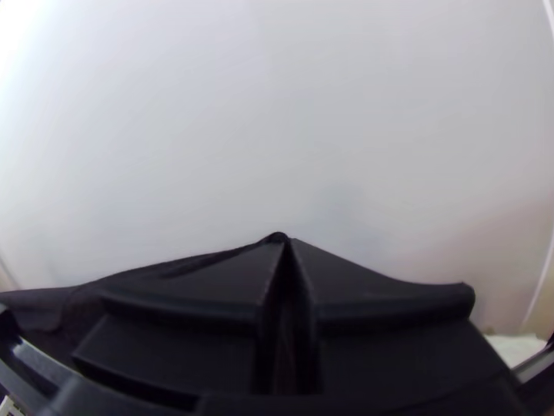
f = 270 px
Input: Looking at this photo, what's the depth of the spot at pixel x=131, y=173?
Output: about 0.37 metres
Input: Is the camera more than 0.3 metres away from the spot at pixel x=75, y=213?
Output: yes
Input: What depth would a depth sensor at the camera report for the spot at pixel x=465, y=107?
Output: about 0.27 metres
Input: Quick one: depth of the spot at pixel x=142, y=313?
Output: about 0.04 metres
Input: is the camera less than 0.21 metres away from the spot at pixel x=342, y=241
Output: no
